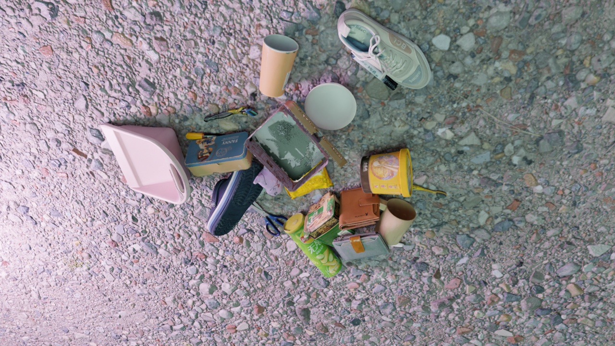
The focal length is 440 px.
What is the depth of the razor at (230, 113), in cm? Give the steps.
Opposite edges: (203, 118), (257, 112)
Real size across the view ≈ 13.4 cm
Apparent size = √((257 - 203)² + (118 - 112)²) = 54 px
Depth = focal length × real size / apparent size = 440 × 13.4 / 54 = 109.2 cm
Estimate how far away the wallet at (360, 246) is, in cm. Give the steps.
Opposite edges: (335, 250), (385, 241)
Real size across the view ≈ 13.3 cm
Apparent size = √((385 - 335)² + (250 - 241)²) = 51 px
Depth = focal length × real size / apparent size = 440 × 13.3 / 51 = 114.7 cm
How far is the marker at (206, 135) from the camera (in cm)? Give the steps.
Opposite edges: (185, 134), (223, 134)
Real size across the view ≈ 10.0 cm
Apparent size = 223 - 185 = 38 px
Depth = focal length × real size / apparent size = 440 × 10.0 / 38 = 115.8 cm
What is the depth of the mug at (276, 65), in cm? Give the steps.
Opposite edges: (284, 35), (264, 95)
Real size across the view ≈ 14.1 cm
Apparent size = √((284 - 264)² + (95 - 35)²) = 63 px
Depth = focal length × real size / apparent size = 440 × 14.1 / 63 = 98.5 cm
